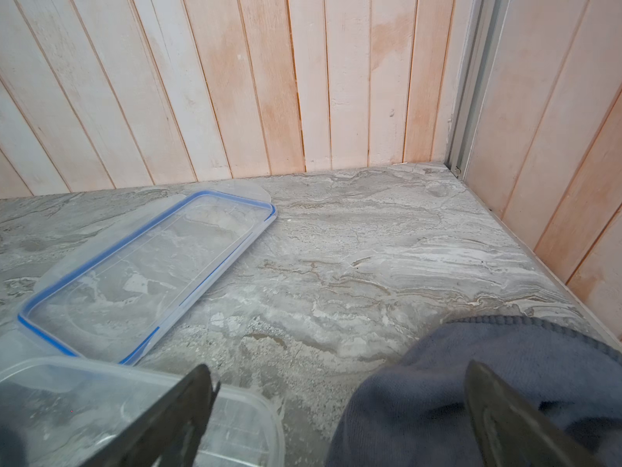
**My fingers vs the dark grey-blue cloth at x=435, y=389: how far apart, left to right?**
Roughly 47 mm right.

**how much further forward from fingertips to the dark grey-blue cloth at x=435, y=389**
23 mm from the fingertips.

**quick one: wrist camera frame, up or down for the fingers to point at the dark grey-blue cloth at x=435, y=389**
Down, as the camera sees it.

